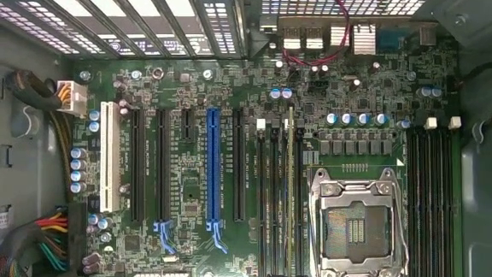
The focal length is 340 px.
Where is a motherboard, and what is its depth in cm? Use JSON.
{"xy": [232, 173], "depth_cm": 27.9}
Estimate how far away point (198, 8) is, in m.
0.193
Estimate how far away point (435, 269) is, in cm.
27.9
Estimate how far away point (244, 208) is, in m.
0.276
